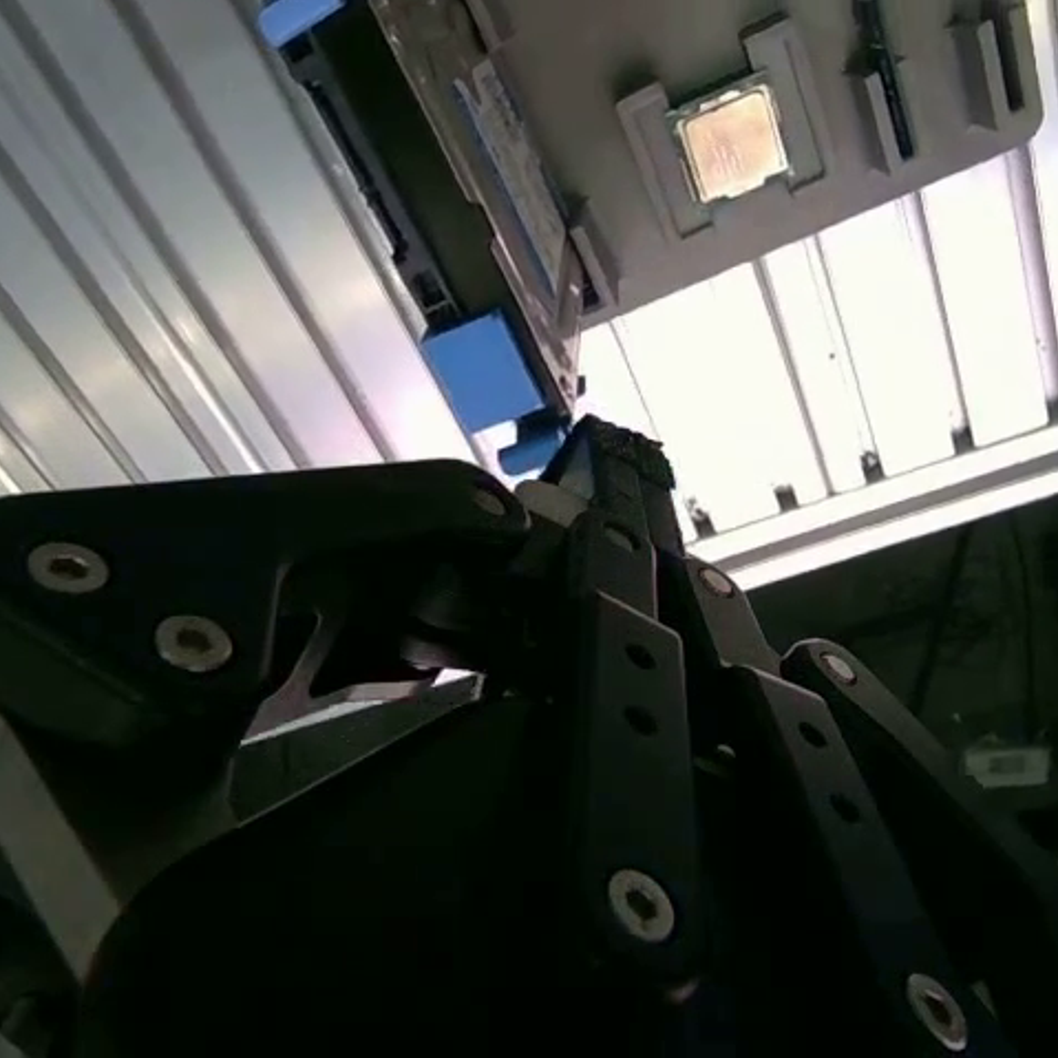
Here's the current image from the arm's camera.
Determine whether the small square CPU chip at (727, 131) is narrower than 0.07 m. yes
